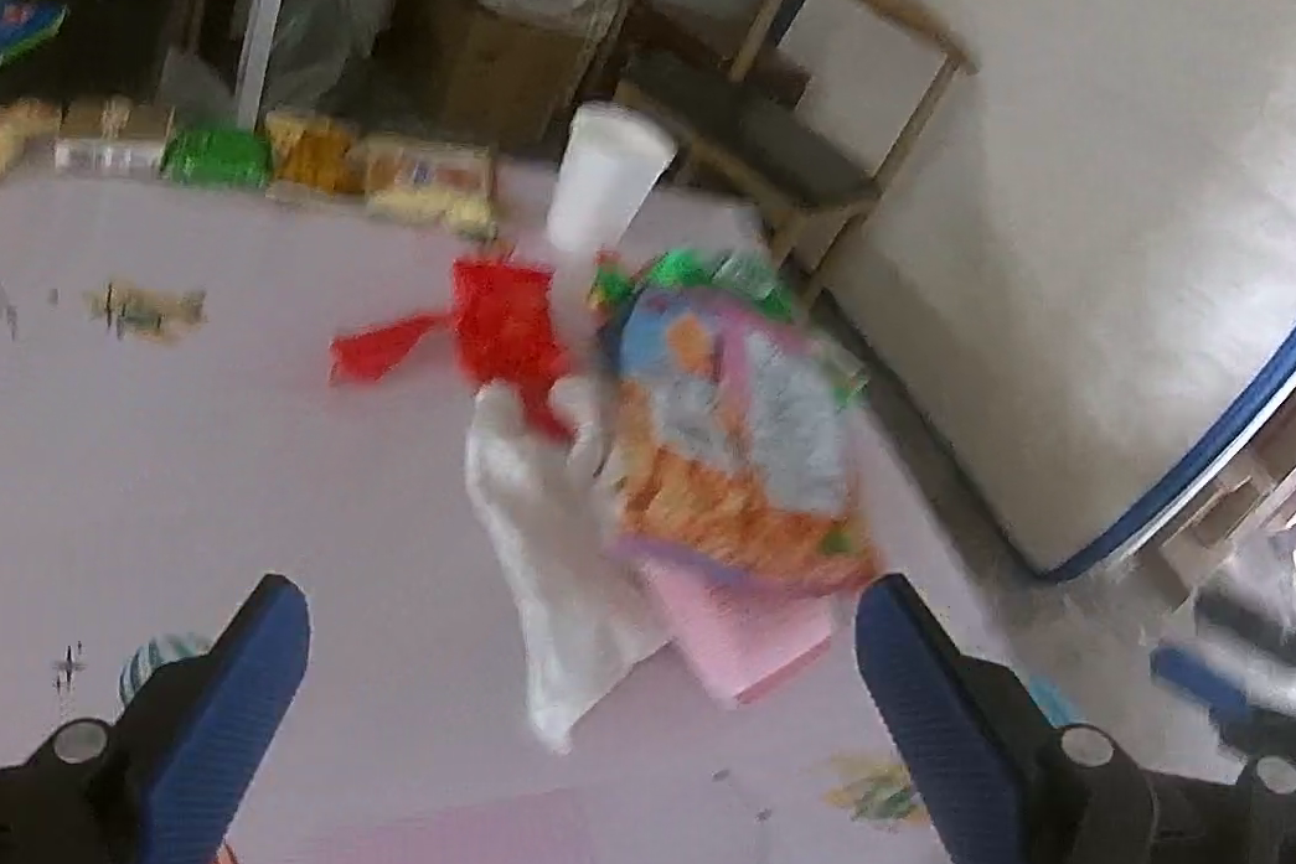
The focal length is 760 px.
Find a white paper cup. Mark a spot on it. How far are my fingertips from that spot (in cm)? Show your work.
Where the fingertips would meet: pixel (572, 583), depth ~ 13.1 cm
White paper cup: pixel (618, 150), depth ~ 48.1 cm
Forward = object depth - fingertip depth = 48.1 - 13.1 = 35.0 cm
Right of the fingertips ~ 2.9 cm
Down from the fingertips ~ -18.9 cm
Straight-line distance = sqrt(forward**2 + right**2 + down**2) = sqrt(35.0**2 + 2.9**2 + (-18.9)**2) = 39.9 cm
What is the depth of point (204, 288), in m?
0.364
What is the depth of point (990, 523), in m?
1.319
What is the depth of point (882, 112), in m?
1.580
